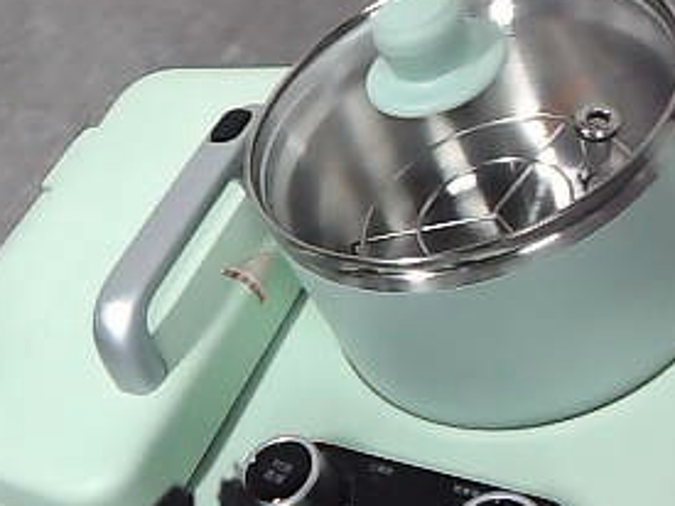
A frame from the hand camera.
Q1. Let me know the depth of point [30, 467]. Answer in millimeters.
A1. 435 mm.

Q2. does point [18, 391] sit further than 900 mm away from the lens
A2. no

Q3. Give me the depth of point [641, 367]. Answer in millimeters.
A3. 397 mm.

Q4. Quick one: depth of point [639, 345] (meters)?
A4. Roughly 0.390 m from the viewpoint.

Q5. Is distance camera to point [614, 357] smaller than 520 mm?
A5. yes

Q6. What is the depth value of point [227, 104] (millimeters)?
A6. Depth: 550 mm.

